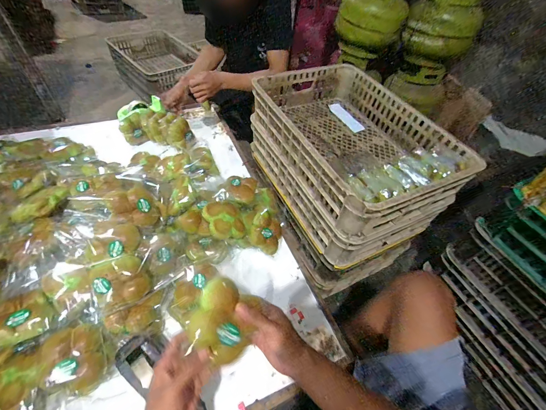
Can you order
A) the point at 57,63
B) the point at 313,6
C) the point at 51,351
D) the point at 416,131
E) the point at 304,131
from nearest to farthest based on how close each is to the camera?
the point at 51,351 < the point at 416,131 < the point at 304,131 < the point at 313,6 < the point at 57,63

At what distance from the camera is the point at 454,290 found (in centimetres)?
85.0

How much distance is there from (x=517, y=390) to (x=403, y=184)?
702 mm

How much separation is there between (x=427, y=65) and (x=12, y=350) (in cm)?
152.2

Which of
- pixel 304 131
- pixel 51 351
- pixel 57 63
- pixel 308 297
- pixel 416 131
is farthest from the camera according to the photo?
pixel 57 63

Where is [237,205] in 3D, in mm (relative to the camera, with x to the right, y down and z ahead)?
(-107, 2, 792)

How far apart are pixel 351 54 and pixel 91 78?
183.3cm

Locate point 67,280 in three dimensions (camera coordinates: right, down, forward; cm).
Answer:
(-45.7, 16.8, 58.5)

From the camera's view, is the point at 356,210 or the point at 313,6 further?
the point at 313,6

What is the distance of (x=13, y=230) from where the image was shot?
675mm

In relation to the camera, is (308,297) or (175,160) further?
(175,160)

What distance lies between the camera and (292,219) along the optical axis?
0.898 m

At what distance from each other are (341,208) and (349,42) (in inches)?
33.48

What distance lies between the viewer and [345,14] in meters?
1.039

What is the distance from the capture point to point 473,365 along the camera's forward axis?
2.781 feet

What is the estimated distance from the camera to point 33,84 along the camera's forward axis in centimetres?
134.2

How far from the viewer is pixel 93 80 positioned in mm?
1898

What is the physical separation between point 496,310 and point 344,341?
1.507ft

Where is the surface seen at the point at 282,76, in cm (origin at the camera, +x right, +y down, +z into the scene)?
(3.3, -45.3, 92.4)

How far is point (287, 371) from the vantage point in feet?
1.345

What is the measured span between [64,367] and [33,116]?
1.531 metres

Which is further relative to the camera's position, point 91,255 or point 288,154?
point 288,154

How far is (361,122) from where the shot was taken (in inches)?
38.94
